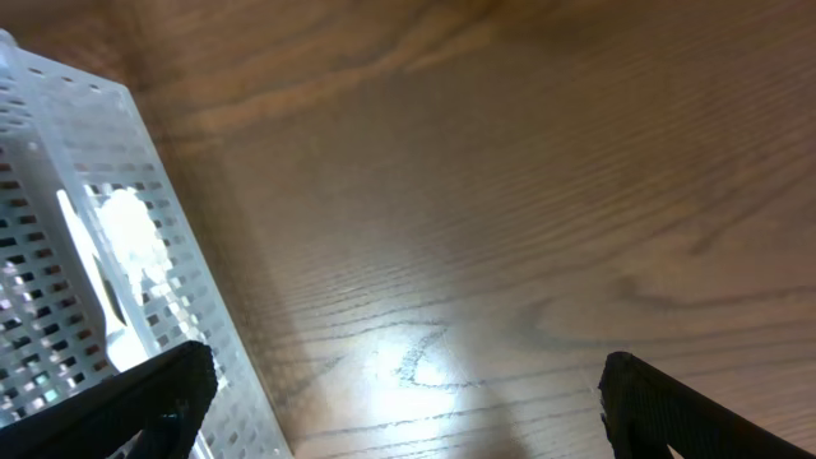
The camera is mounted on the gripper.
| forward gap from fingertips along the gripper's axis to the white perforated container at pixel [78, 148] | 14.8 centimeters |
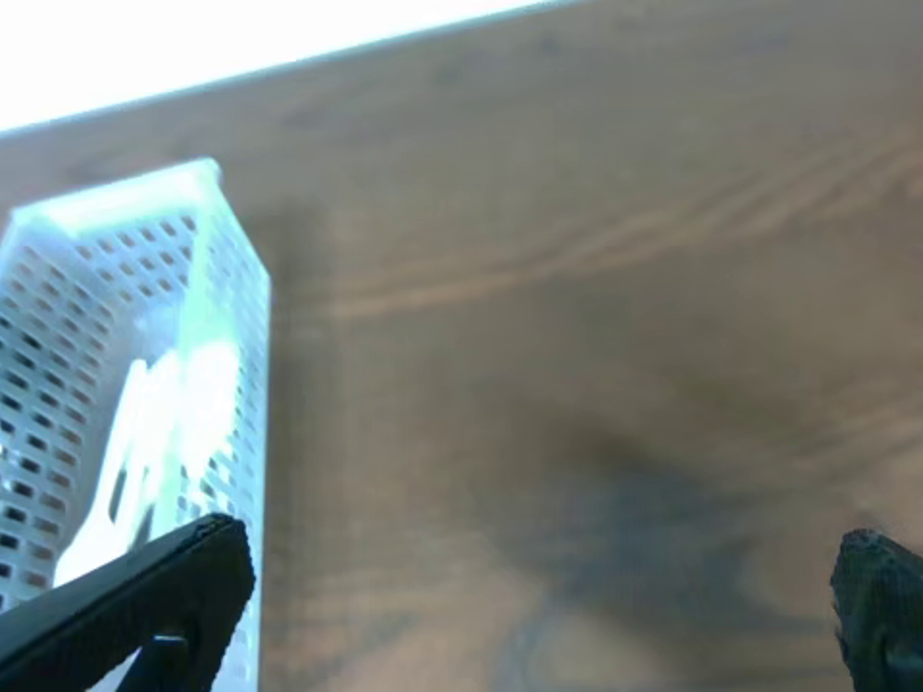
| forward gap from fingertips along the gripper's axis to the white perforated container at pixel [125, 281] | 30.6 centimeters |
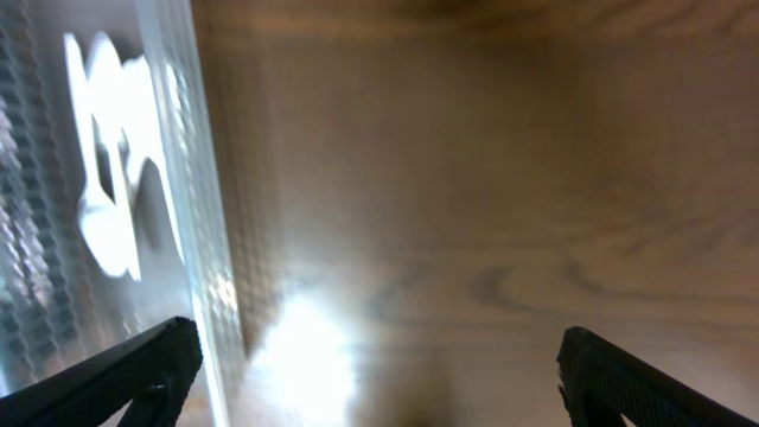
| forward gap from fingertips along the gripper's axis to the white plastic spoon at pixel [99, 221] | 17.7 centimeters |
